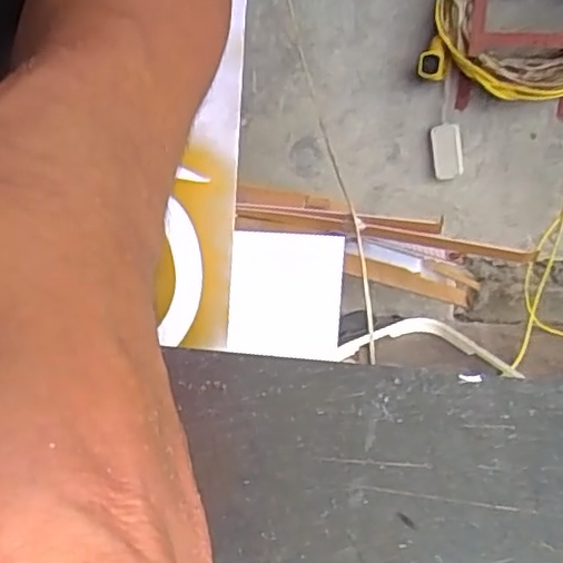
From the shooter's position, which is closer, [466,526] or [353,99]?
[466,526]

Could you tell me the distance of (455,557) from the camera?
0.567ft

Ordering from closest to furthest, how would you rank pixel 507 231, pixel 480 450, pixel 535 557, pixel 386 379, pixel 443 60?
pixel 535 557 < pixel 480 450 < pixel 386 379 < pixel 443 60 < pixel 507 231

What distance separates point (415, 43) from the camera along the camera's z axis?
1611 mm

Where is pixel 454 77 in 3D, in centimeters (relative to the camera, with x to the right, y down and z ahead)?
(37.7, -44.5, 159.3)

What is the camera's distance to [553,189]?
1628mm

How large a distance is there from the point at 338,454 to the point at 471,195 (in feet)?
4.992

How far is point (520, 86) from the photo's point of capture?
148.2 cm

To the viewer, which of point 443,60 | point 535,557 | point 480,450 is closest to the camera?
point 535,557

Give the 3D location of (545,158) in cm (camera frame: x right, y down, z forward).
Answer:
(59.3, -27.3, 163.5)

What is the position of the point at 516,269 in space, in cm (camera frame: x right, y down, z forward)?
(57.1, -2.4, 174.0)

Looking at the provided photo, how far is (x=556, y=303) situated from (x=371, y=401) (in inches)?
64.20

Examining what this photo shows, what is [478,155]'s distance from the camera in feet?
5.385

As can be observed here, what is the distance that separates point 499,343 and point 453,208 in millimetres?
341

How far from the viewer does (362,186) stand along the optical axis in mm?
1643

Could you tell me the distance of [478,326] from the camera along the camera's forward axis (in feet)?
5.733

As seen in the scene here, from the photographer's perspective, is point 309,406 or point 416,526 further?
point 309,406

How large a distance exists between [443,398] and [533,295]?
1474 mm

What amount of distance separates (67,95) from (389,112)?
1.544 meters

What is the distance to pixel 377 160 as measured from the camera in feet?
5.378

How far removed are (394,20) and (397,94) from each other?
0.153m

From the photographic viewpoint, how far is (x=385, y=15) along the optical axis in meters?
1.565

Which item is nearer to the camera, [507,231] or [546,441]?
[546,441]
